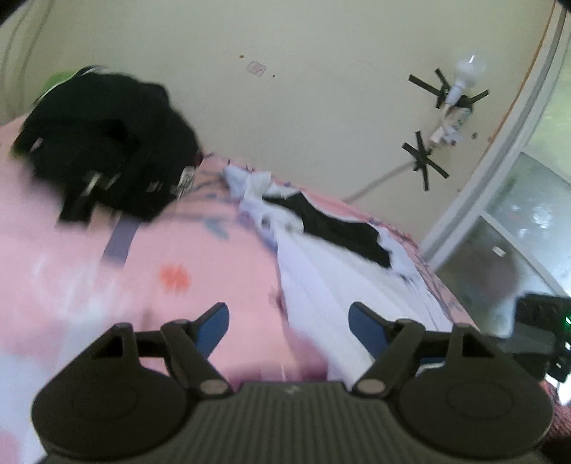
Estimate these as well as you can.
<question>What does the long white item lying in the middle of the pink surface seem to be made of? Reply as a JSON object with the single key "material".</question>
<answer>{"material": "fabric"}</answer>
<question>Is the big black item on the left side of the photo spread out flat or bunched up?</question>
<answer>Bunched up</answer>
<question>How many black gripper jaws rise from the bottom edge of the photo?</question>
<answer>Two</answer>
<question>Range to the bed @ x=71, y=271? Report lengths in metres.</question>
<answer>The z-distance from the camera to the bed @ x=71, y=271 is 0.161 m.</answer>
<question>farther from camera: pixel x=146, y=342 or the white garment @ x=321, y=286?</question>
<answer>Of pixel x=146, y=342 and the white garment @ x=321, y=286, the one with the larger depth is the white garment @ x=321, y=286.</answer>
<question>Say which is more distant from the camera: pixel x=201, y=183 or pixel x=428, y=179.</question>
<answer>Seen from the camera, of pixel x=201, y=183 and pixel x=428, y=179 the further one is pixel x=428, y=179.</answer>
